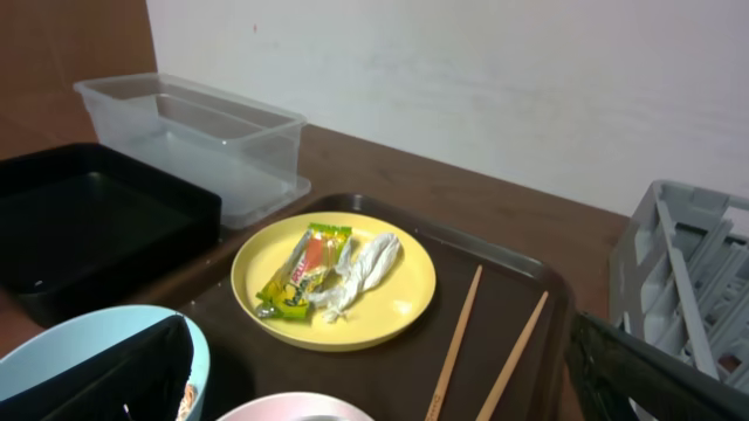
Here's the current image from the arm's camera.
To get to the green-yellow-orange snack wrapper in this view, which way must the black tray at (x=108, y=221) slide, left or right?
right
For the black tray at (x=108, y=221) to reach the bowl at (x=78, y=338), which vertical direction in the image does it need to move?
down
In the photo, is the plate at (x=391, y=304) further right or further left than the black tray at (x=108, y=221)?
right
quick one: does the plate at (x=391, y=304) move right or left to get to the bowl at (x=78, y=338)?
left
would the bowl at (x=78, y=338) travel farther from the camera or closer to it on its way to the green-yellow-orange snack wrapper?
farther
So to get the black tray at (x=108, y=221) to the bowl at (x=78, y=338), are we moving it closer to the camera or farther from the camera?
closer
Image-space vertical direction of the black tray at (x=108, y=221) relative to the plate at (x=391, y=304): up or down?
up
